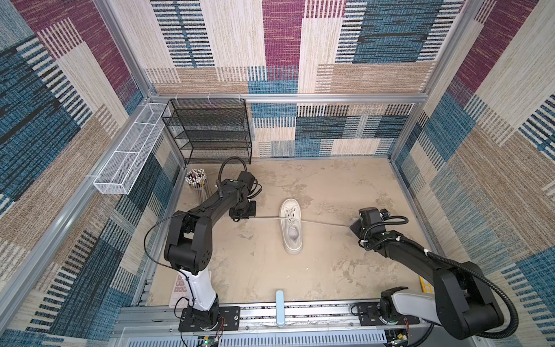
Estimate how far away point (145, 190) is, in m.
0.924
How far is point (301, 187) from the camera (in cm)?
110.3
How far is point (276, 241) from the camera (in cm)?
92.1
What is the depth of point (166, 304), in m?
0.778
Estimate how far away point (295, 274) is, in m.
0.848
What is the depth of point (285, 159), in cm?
126.4
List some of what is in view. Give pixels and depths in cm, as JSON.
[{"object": "white canvas sneaker", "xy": [291, 219], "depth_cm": 91.0}, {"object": "black wire mesh shelf", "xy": [209, 129], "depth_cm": 111.4}, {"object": "white wire mesh basket", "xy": [123, 166], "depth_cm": 74.1}]
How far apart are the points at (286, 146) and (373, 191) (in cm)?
51.0
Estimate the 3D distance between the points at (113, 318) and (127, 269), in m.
0.152
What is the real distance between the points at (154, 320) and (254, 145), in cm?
85.3
